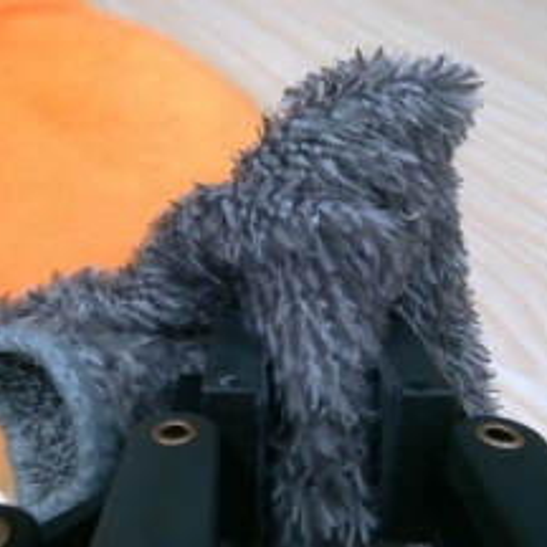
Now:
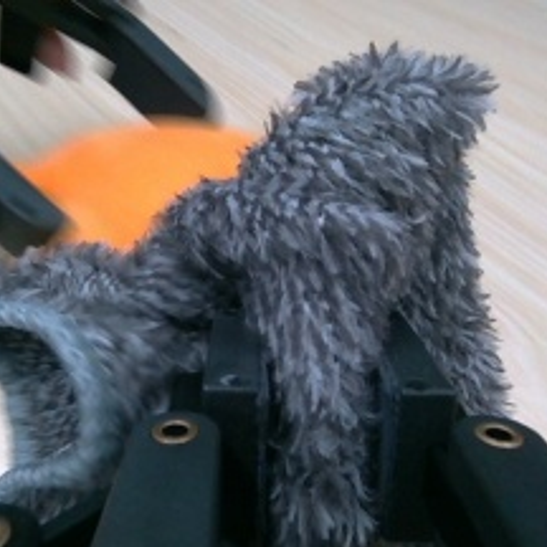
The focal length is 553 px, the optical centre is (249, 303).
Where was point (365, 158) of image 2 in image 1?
moved
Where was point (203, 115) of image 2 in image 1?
moved
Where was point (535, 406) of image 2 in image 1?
hidden
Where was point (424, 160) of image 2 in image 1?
moved
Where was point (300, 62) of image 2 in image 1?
out of view
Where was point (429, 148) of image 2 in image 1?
moved
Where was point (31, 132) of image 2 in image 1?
out of view
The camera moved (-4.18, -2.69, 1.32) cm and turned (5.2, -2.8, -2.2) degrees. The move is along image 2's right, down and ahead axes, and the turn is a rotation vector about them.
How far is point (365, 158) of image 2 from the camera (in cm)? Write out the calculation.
In image 1: it moved, so can't triangulate
Depth ~ 8.1 cm
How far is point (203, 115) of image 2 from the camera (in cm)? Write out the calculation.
In image 1: it moved, so can't triangulate
Depth ~ 17.2 cm
